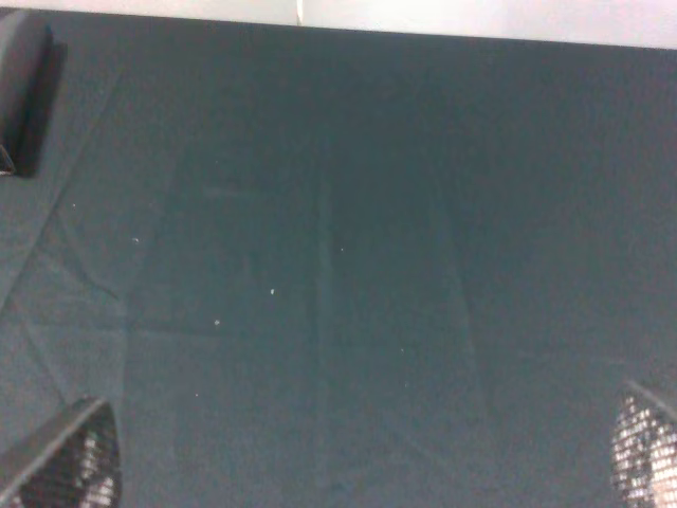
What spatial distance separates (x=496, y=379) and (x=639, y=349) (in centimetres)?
9.5

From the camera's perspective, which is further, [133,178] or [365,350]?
[133,178]

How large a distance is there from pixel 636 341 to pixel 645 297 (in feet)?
0.125

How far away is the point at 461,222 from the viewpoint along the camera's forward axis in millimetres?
472

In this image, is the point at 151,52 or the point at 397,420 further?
the point at 151,52

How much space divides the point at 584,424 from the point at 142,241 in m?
0.313

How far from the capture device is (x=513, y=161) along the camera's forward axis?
517mm

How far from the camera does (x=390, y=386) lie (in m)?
0.385

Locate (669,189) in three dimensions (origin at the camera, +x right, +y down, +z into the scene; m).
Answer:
(0.258, -0.053, 0.498)

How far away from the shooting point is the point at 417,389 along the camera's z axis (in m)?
0.384

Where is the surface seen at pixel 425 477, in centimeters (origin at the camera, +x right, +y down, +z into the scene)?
(4.9, 12.0, 35.0)

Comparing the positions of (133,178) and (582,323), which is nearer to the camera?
(582,323)

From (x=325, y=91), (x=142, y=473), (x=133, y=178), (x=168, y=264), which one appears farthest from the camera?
(x=325, y=91)

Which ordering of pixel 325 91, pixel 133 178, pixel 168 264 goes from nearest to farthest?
pixel 168 264 → pixel 133 178 → pixel 325 91

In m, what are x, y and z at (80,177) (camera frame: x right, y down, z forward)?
(-0.197, -0.063, 0.498)

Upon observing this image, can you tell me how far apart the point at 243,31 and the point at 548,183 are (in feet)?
1.084

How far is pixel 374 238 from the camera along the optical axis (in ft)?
1.514

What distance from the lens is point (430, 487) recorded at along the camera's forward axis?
0.347 m

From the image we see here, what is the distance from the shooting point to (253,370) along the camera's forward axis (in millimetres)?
391

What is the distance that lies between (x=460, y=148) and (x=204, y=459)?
1.040 ft

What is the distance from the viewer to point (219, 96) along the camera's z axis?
564 millimetres

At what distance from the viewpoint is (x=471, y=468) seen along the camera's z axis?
35.4cm

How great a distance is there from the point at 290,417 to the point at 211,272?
4.82 inches
